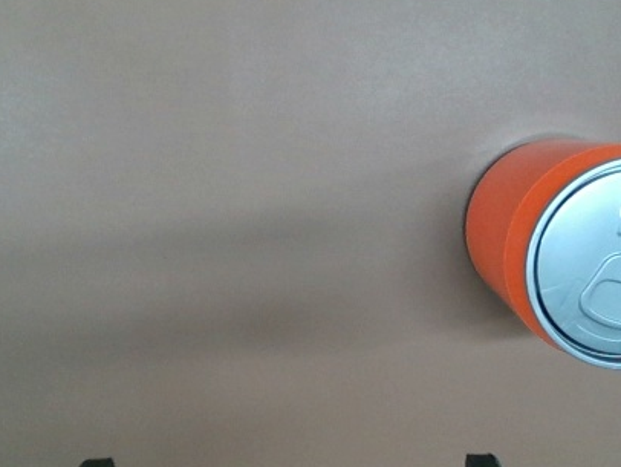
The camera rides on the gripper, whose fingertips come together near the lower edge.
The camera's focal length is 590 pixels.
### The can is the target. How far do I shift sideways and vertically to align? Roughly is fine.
227 millimeters to the right / 29 millimeters up

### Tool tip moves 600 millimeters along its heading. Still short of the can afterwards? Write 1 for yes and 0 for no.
0

